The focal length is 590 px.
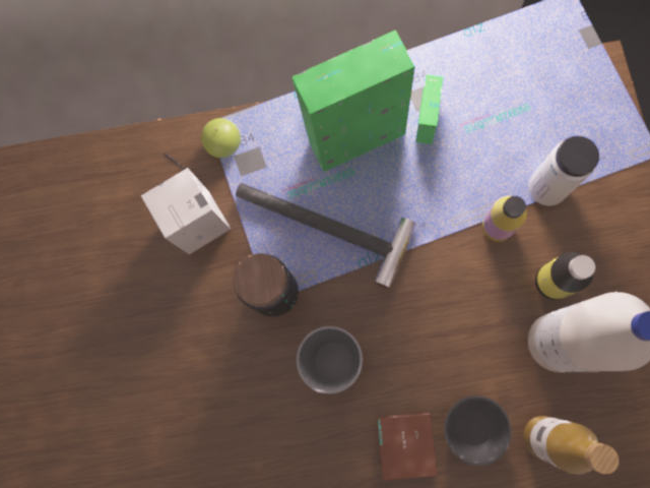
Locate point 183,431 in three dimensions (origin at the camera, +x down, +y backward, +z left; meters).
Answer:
(0.283, -0.898, 0.214)

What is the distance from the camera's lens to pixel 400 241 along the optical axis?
906mm

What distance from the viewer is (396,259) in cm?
90.2

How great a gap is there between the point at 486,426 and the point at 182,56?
110.2 centimetres

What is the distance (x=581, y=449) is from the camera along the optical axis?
0.664m

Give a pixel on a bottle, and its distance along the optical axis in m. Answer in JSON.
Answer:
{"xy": [597, 336], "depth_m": 0.639}

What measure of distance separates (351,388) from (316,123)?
15.67 inches

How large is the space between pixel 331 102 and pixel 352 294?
0.312 metres

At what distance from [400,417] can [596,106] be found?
0.595 meters

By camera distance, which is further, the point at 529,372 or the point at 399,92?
the point at 529,372

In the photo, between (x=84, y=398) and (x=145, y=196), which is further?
(x=84, y=398)

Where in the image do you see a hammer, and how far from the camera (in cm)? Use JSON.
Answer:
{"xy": [340, 230], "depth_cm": 91.9}

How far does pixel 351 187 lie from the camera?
3.146ft

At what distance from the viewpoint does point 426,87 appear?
0.907m

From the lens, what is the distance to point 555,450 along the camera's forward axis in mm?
717

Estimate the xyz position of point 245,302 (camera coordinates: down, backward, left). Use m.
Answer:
(0.081, -0.818, 0.110)

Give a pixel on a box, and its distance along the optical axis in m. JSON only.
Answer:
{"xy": [406, 446], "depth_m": 0.841}

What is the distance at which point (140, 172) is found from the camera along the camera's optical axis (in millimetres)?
996

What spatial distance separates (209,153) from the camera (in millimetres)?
956

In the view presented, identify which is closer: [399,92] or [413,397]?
[399,92]
